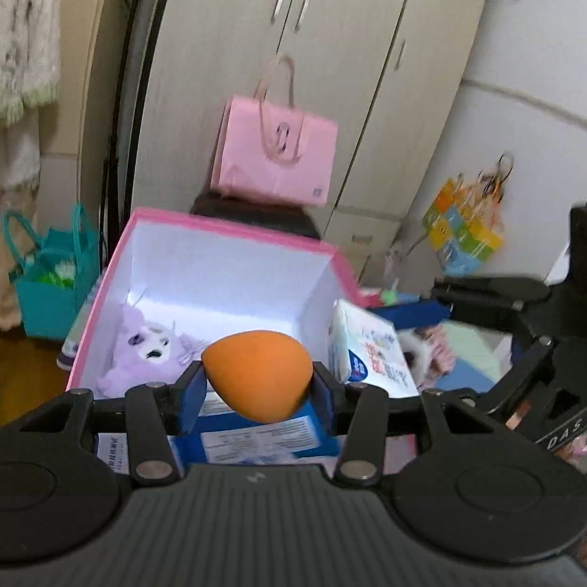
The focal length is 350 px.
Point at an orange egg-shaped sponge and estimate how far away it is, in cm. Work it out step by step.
Location: (258, 371)
Endpoints: (215, 389), (311, 361)
Size in the image = sqrt((311 - 215)**2 + (389 - 361)**2) = 100 px
Real size ~ 4.0 cm
Depth = focal length * real size / size in the image = 350 * 4.0 / 100 = 14.0 cm
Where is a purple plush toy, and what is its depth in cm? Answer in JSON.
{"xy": [147, 352], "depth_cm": 26.0}
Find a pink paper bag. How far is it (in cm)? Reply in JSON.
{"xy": [274, 154], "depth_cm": 86.9}
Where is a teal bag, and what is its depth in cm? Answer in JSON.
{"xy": [49, 304], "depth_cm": 74.5}
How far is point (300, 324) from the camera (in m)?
0.386
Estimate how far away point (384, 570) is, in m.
0.035
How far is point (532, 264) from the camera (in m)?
0.728
